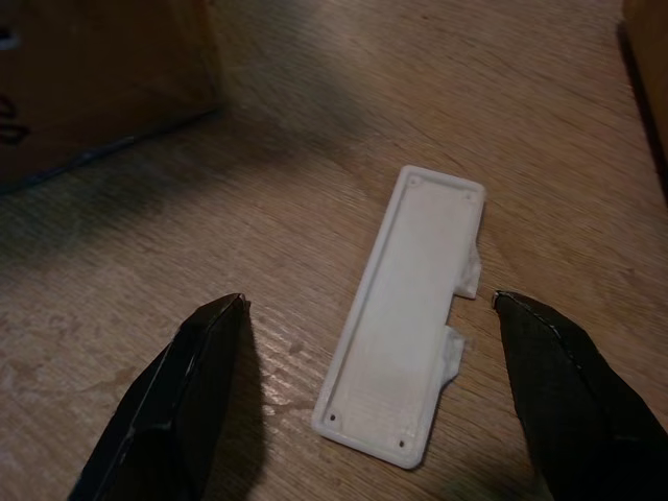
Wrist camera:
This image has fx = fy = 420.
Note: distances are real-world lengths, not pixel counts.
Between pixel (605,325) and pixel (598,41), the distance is 108 mm.
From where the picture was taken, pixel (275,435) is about 98 mm away.
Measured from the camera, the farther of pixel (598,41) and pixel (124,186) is pixel (598,41).
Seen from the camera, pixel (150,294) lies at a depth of 112 mm.
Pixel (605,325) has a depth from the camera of 109 mm.
